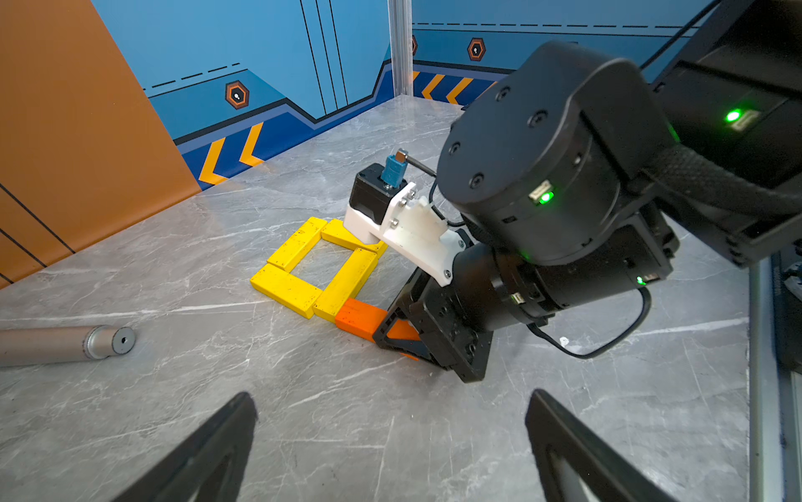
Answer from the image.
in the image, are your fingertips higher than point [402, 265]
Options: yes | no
no
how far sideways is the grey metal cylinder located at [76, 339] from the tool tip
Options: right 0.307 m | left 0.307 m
left 0.307 m
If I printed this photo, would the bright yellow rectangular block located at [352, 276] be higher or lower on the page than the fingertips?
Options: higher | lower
higher
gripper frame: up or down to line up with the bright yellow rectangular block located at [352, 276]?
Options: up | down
down
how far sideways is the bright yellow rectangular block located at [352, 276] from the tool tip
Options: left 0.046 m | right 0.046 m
left 0.046 m
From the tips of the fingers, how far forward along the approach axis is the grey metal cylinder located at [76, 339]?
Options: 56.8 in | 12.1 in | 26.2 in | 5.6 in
5.6 in
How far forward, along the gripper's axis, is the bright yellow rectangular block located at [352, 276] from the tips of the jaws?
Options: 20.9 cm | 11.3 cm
20.9 cm
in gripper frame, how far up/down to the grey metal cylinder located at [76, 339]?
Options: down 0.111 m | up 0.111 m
down 0.111 m
